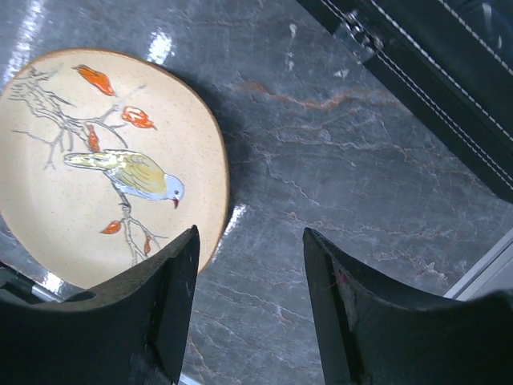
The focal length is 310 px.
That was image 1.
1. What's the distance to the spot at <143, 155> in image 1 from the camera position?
Maybe 0.253 meters.
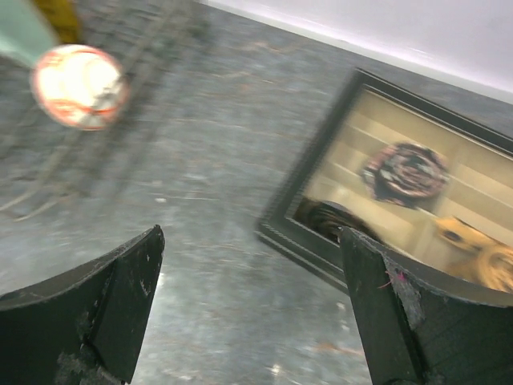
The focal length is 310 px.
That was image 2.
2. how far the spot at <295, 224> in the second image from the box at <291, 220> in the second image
About 0.006 meters.
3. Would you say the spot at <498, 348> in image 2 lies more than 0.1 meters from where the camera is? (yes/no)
no
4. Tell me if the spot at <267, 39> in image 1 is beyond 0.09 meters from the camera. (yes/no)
yes
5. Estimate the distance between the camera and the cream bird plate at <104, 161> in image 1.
It's roughly 0.258 meters from the lens.
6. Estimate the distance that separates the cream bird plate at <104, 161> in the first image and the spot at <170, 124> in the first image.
Somewhere around 0.067 meters.
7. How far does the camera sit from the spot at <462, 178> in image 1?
0.243 meters, roughly.
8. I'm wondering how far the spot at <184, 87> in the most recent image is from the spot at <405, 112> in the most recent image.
I get 0.320 meters.
